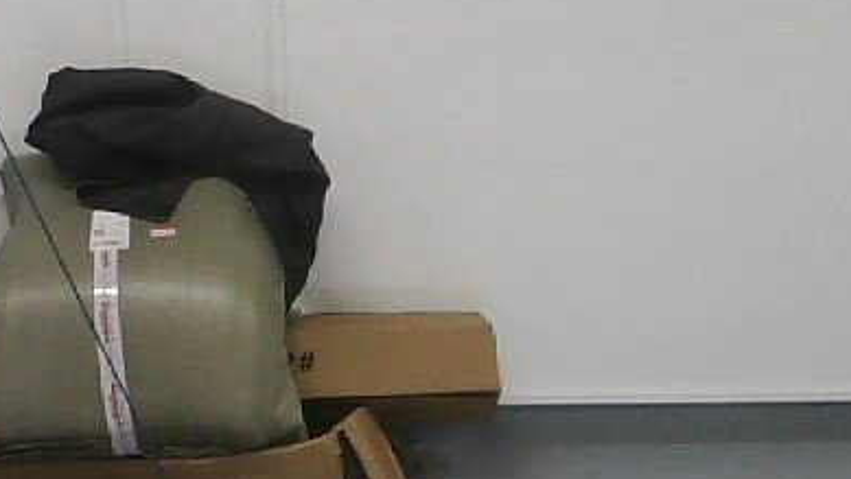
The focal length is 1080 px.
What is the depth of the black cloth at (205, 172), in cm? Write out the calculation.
True span ≈ 61.6 cm
Edges: (45, 93), (320, 228)
Span in pixels = √((320 − 45)² + (228 − 93)²) = 306 px
Distance from the camera = focal length × true span ÷ span in pixels = 1080 × 61.6 ÷ 306 = 217.4 cm
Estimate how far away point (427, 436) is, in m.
2.635
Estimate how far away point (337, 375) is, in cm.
227.0
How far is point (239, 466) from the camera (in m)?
1.991
